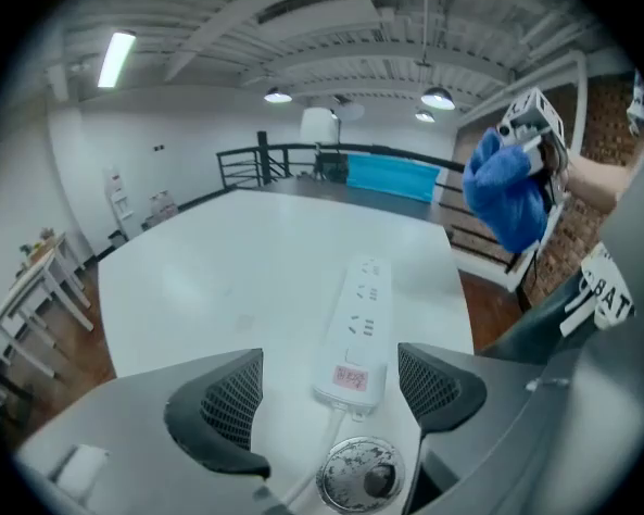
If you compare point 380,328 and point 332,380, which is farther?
point 380,328

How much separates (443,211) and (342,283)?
53.9 cm

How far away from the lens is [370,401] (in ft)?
0.316

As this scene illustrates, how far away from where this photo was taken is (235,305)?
0.617 feet

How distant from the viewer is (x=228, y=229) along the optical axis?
0.353 meters

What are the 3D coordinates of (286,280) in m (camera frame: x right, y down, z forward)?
(-0.051, 0.033, 0.227)

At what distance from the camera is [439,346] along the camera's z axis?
13.6 cm

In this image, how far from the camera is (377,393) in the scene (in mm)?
101

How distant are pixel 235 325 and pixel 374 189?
0.717 meters

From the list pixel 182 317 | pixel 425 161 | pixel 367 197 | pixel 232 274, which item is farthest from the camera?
pixel 425 161

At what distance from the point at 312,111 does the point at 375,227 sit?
737mm

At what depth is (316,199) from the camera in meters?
0.528

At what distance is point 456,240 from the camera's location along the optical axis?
4.804ft

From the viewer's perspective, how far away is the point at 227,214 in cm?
43.5

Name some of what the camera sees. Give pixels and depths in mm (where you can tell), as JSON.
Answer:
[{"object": "round metal grommet", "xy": [360, 474]}, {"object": "white power strip", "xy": [360, 334], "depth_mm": 146}]

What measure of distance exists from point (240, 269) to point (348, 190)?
0.552 m

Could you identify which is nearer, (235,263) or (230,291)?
(230,291)

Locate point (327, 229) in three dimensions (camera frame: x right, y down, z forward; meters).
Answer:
(0.012, -0.060, 0.351)
